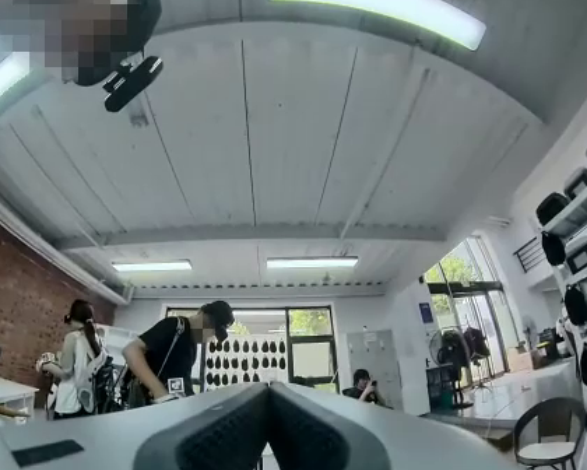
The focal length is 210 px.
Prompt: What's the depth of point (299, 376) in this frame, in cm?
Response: ~276.0 centimetres

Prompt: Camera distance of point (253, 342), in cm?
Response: ~373.2 centimetres

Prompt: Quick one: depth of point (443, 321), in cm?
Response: ~422.1 centimetres

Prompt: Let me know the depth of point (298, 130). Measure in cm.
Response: ~170.5 centimetres

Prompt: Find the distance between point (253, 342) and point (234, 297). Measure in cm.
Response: ~98.2 centimetres

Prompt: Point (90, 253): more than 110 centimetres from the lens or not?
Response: yep

